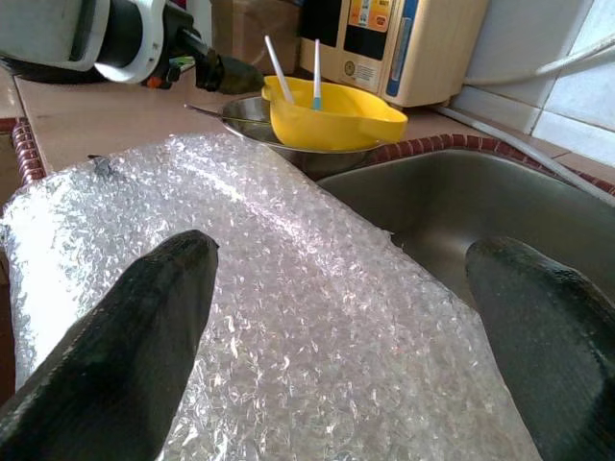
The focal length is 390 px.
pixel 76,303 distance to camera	7.0 inches
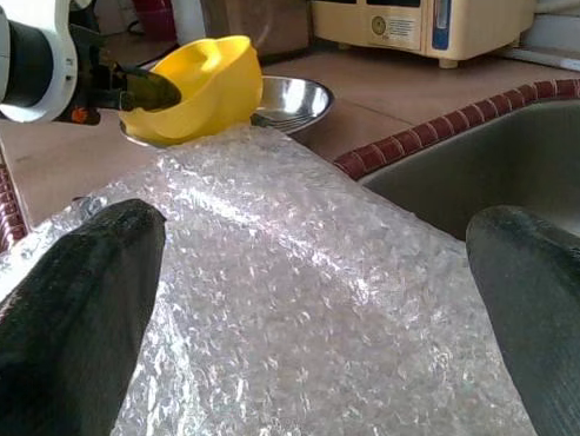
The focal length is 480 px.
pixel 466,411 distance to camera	5.4 inches
